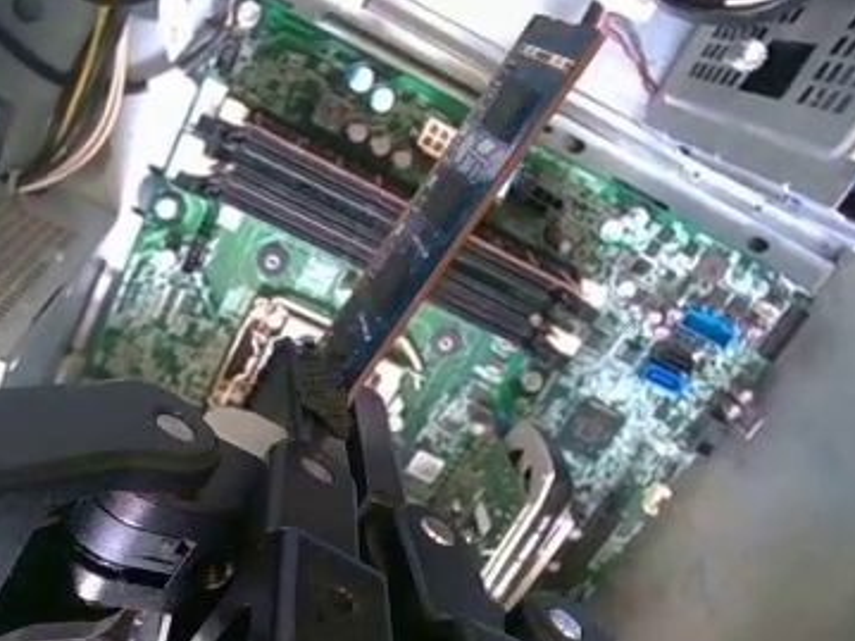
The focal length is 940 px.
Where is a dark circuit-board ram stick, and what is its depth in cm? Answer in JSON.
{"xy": [451, 213], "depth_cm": 14.8}
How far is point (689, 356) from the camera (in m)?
0.364
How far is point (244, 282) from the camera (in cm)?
36.0
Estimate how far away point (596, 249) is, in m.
0.353
